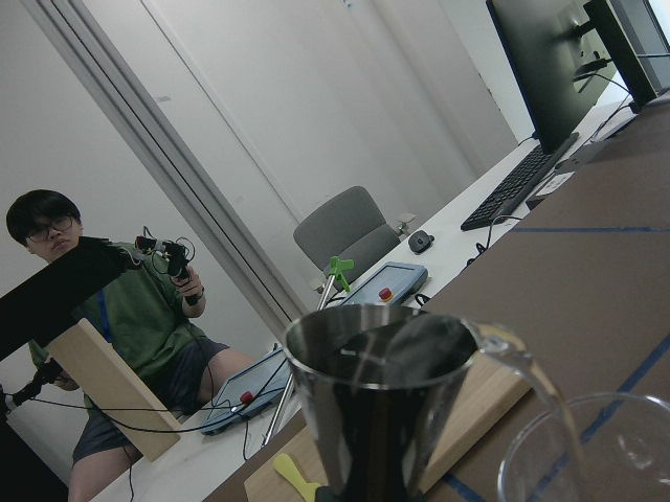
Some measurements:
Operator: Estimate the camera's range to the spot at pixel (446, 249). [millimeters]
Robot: 1248mm.
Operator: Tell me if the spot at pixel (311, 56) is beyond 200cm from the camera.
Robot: yes
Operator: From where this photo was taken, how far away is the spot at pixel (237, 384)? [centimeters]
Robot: The camera is 125.3cm from the spot at pixel (237, 384).
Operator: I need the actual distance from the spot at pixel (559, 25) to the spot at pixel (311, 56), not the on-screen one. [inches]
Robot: The distance is about 75.5in.
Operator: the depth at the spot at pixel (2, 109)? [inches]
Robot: 88.7in or so.
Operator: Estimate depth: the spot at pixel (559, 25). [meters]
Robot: Its depth is about 1.009m.
